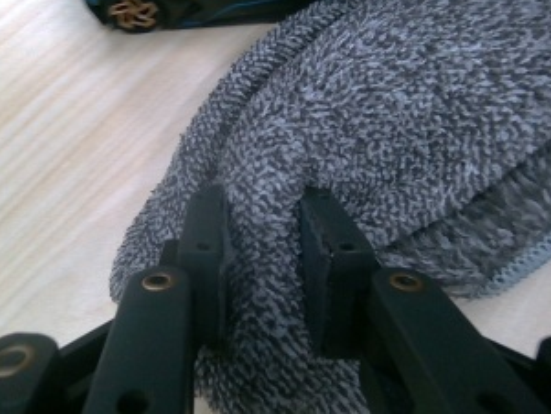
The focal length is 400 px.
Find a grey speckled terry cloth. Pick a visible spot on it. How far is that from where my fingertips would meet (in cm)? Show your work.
Where the fingertips would meet: pixel (255, 220), depth ≈ 11.4 cm
Grey speckled terry cloth: pixel (416, 99), depth ≈ 8.6 cm
Forward = object depth − fingertip depth = 8.6 − 11.4 = -2.8 cm
Right of the fingertips ≈ 3.3 cm
Down from the fingertips ≈ -2.8 cm
Straight-line distance = √(forward² + right² + down²) = √((-2.8)² + 3.3² + (-2.8)²) = 5.2 cm
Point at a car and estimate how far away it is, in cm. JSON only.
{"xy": [136, 2], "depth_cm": 14.2}
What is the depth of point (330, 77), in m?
0.091
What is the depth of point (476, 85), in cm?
8.4
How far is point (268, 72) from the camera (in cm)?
10.2
